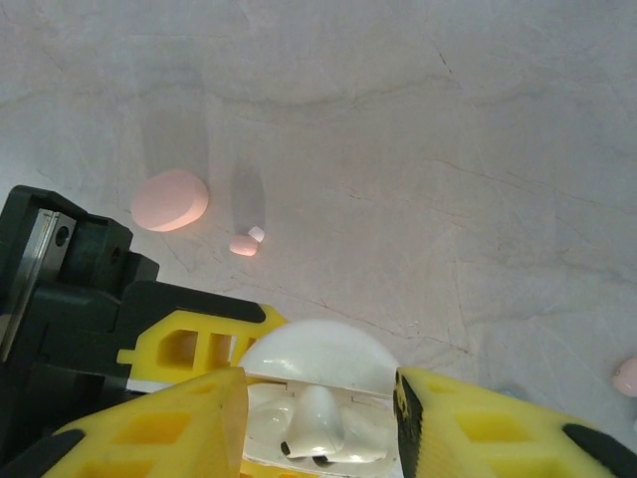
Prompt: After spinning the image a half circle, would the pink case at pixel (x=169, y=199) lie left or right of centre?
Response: right

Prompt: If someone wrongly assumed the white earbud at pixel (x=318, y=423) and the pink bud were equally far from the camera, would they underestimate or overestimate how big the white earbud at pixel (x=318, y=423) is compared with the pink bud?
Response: overestimate

